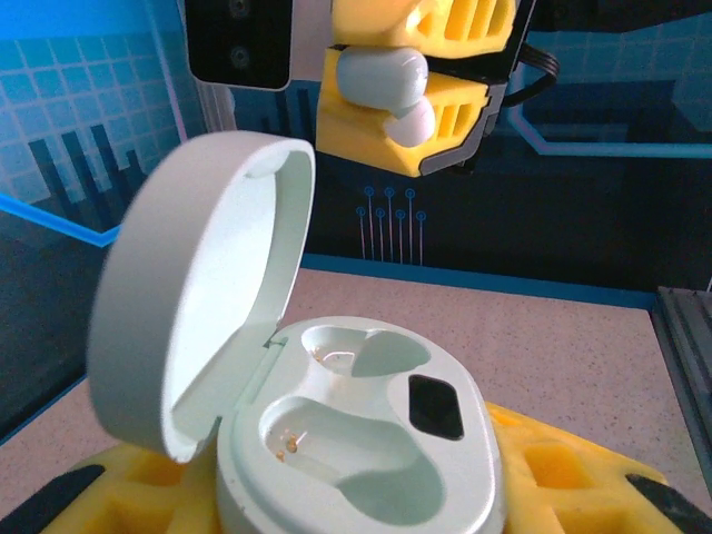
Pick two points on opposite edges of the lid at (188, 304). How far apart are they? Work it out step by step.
True span ≈ 4.1 cm
Endpoints: (135, 443), (254, 133)
Span in the image = √((254 − 135)² + (443 − 133)²) = 332 px
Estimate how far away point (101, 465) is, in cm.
6.2
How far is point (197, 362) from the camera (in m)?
0.07
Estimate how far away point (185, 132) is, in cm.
72.6
